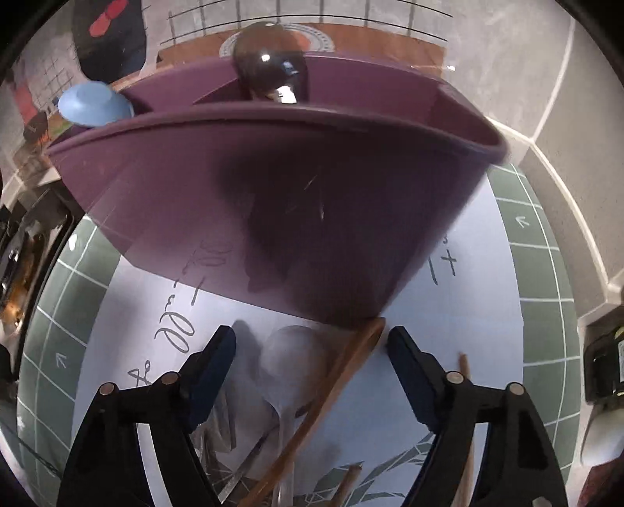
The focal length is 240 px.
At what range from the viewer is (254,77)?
0.08 metres

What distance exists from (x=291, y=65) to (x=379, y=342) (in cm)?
14.3

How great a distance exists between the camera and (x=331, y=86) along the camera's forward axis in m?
0.09

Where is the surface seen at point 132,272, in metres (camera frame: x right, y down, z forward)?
(-0.128, 0.005, 0.137)

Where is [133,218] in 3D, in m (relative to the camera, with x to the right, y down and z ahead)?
(-0.074, -0.020, 0.079)

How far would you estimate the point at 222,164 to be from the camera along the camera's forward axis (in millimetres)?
47

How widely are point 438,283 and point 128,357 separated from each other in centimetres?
20.1

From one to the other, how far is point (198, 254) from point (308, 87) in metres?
0.09

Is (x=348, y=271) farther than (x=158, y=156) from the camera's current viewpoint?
Yes

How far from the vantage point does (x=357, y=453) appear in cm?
9.0

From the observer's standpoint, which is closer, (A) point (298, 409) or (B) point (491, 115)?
(A) point (298, 409)

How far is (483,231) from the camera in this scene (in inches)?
6.02

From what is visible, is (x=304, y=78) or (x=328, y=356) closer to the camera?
(x=304, y=78)

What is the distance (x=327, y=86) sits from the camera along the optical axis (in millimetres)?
85

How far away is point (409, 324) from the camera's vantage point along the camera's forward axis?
0.12 m

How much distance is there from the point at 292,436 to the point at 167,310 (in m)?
0.10

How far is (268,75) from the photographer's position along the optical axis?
0.270 ft

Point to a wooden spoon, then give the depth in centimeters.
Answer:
(333, 394), 9.1 centimeters
